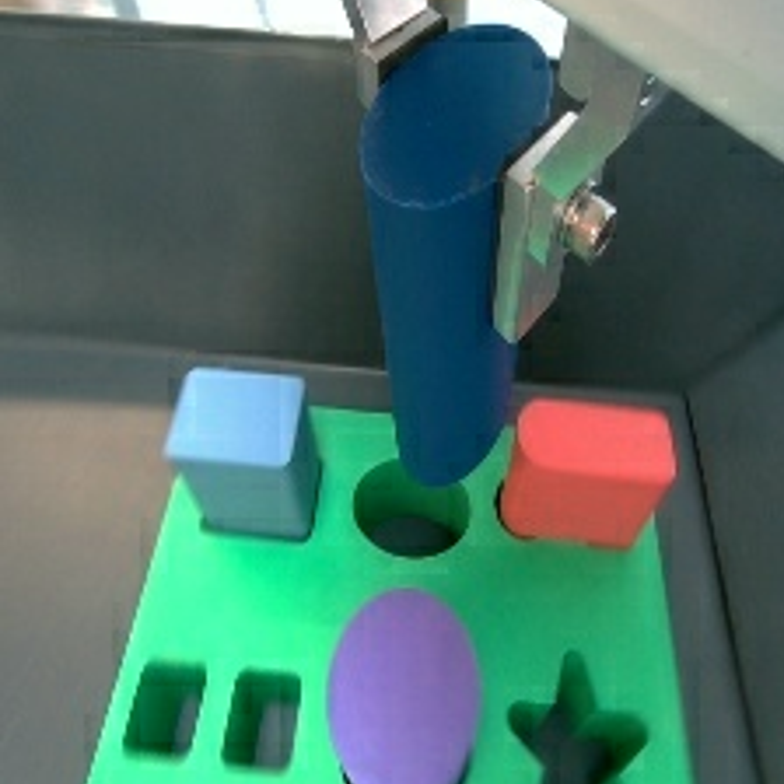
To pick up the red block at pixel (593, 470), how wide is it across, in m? 0.061 meters
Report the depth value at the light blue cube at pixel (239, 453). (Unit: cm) 21.1 centimeters
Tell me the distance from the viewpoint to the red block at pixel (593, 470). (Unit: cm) 21.5 centimeters
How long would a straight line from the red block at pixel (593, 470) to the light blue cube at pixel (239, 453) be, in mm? 138 millimeters
